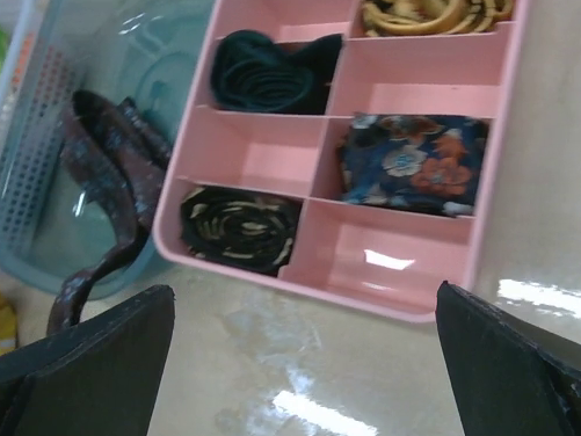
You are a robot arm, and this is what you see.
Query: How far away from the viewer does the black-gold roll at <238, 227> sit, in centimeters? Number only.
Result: 37.6
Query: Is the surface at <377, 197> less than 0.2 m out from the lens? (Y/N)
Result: N
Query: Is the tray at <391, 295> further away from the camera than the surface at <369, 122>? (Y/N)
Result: Y
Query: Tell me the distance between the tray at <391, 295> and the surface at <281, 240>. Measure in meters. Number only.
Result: 0.093
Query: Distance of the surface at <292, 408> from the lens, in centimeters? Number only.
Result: 35.6
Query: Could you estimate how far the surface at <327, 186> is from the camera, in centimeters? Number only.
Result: 32.7
